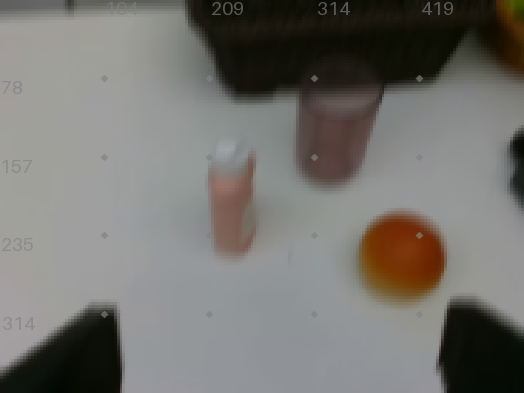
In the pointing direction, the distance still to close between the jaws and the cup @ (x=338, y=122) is 27.5 cm.
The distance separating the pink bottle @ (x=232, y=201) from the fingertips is 23.1 cm.
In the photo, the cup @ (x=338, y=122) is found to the right of the gripper.
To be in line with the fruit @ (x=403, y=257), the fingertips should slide 9.9 cm to the right.
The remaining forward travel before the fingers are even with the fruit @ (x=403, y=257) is 22.0 cm.
